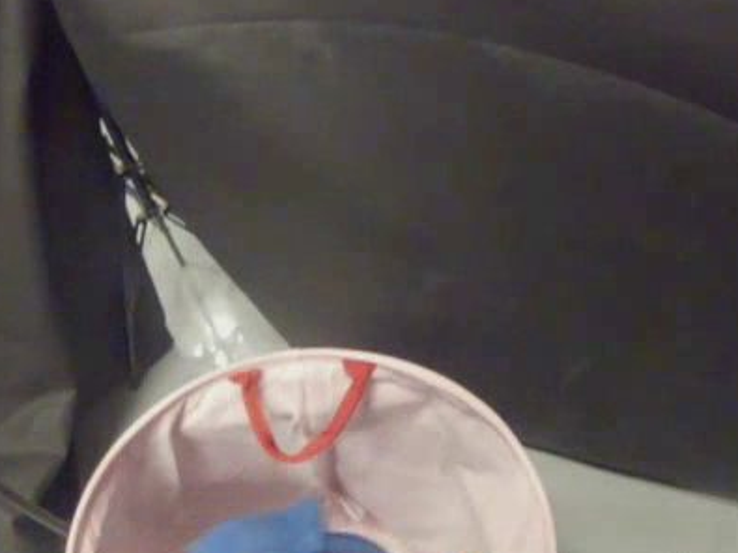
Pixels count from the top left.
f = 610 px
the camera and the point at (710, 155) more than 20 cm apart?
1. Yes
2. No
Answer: 1
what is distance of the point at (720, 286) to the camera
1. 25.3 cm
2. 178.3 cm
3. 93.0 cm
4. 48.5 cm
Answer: 4
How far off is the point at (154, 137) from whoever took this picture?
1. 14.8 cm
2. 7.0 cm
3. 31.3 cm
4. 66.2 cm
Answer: 4
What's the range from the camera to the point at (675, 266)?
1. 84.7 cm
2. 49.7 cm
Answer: 2
